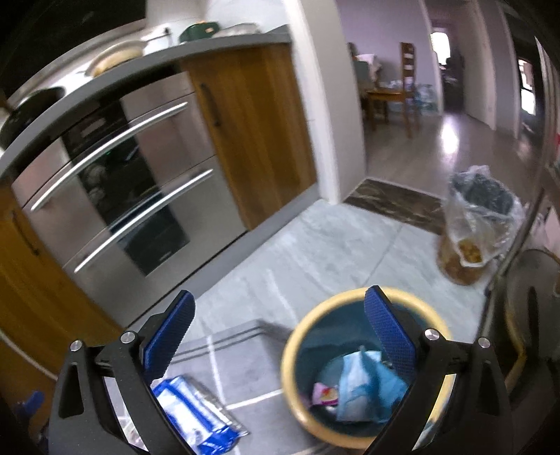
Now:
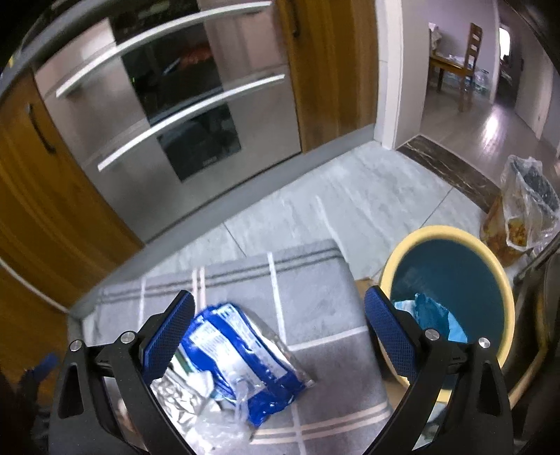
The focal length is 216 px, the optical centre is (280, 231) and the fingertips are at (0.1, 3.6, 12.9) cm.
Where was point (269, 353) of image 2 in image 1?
[209, 411]
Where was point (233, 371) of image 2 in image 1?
[186, 425]
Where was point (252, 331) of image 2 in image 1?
[196, 396]
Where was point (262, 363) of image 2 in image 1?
[206, 419]
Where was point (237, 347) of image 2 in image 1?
[187, 407]
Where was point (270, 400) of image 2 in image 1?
[215, 446]
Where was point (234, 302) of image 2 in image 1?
[186, 375]
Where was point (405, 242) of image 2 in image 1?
[312, 313]
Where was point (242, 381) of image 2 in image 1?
[192, 432]
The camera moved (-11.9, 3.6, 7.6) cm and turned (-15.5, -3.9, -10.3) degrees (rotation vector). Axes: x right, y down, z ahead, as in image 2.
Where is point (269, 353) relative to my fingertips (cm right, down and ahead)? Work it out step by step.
Same point in image 1: (209, 411)
Lens distortion: too large to triangulate
Depth ≈ 22.5 cm
Right of the camera ≈ -1.3 cm
Down from the camera ≈ 14.4 cm
From the fingertips = (right, down, depth) − fingertips = (-1.3, 14.4, 22.5) − (0.1, 3.6, 12.9) = (-1.4, 10.8, 9.6) cm
Would the fingertips close on that exact spot? no
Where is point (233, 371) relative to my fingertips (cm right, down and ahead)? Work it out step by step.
Same point in image 1: (186, 425)
Lens distortion: too large to triangulate
Depth ≈ 21.8 cm
Right of the camera ≈ -5.6 cm
Down from the camera ≈ 17.0 cm
From the fingertips = (right, down, depth) − fingertips = (-5.6, 17.0, 21.8) − (0.1, 3.6, 12.9) = (-5.7, 13.4, 8.9) cm
Would the fingertips close on that exact spot? no
